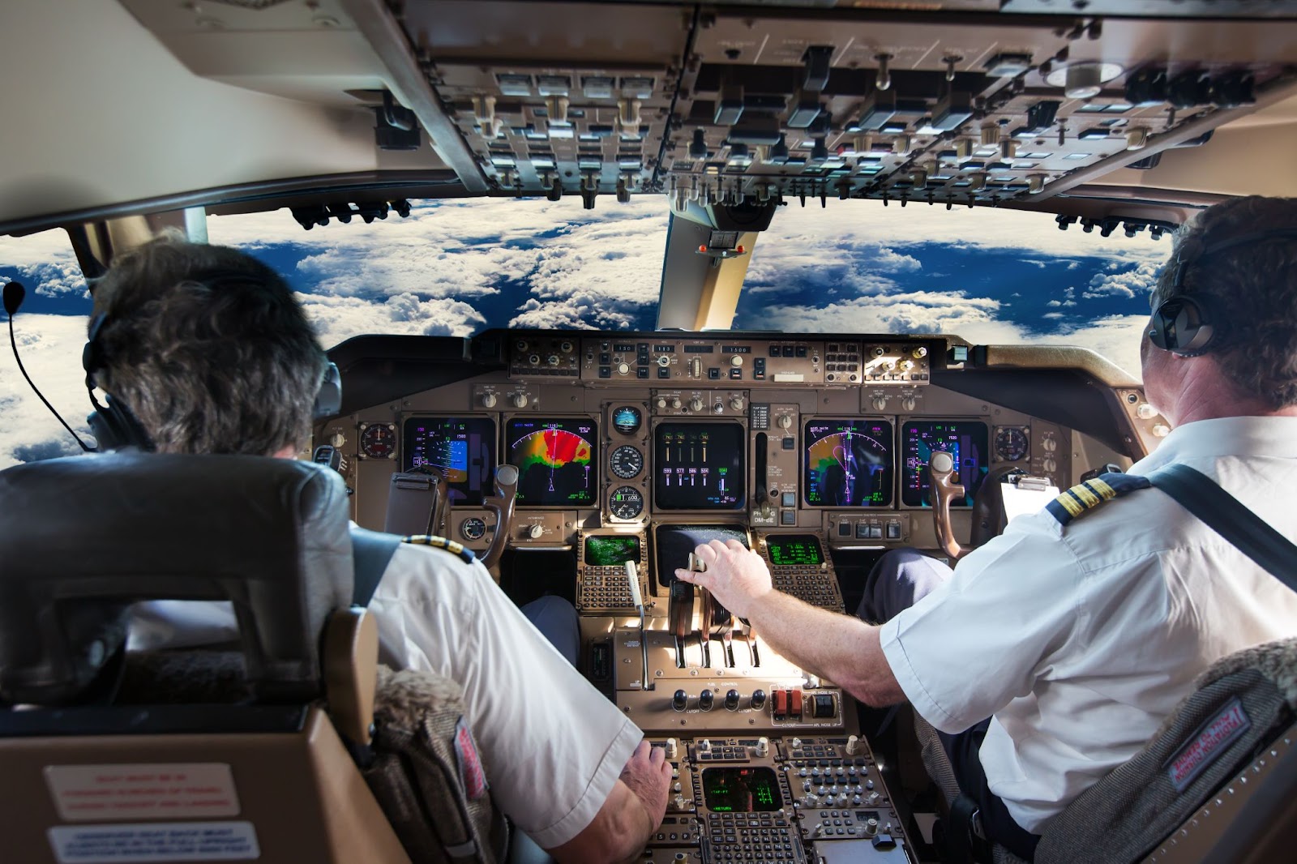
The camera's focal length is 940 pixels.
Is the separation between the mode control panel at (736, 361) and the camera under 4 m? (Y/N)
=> Y
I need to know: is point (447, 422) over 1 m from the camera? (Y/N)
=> Y
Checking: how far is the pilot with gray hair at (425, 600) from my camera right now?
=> 0.72 m
